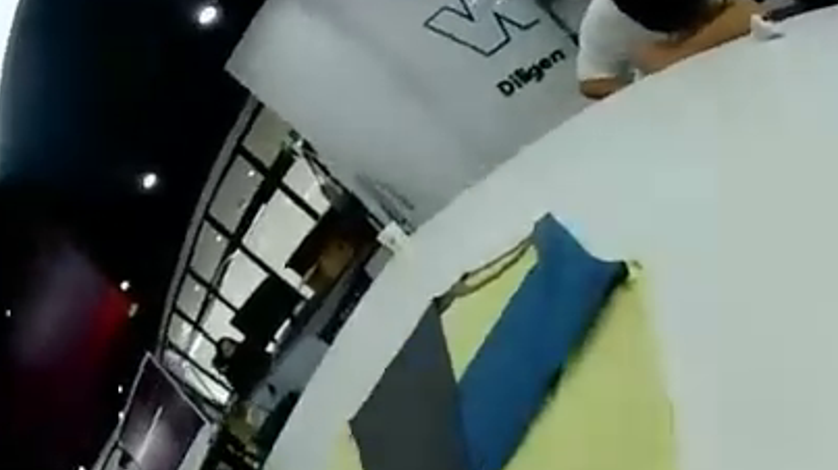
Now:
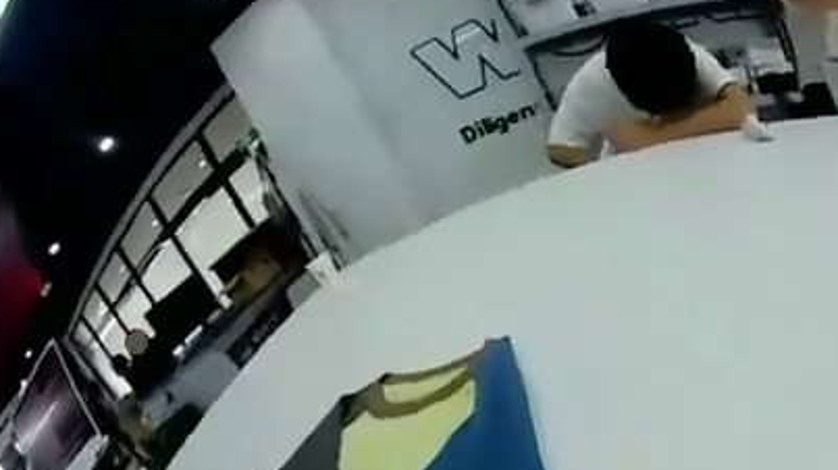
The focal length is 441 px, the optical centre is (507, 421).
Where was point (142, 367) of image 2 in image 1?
[238, 369]
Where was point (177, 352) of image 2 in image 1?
[270, 348]
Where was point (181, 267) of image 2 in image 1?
[256, 271]
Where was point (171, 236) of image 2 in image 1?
[238, 246]
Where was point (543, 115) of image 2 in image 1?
[572, 55]
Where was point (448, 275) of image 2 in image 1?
[506, 214]
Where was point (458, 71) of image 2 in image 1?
[478, 32]
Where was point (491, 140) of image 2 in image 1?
[529, 89]
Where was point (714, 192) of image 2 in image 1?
[729, 92]
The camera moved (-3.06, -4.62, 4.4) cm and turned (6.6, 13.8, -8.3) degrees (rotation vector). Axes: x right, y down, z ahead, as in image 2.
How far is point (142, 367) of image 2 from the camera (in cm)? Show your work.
Match in image 1: (238, 369)
Lens distortion: too large to triangulate
Estimated depth ≈ 214.2 cm
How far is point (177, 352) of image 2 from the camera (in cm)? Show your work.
Match in image 1: (270, 348)
Lens distortion: too large to triangulate
Estimated depth ≈ 231.1 cm
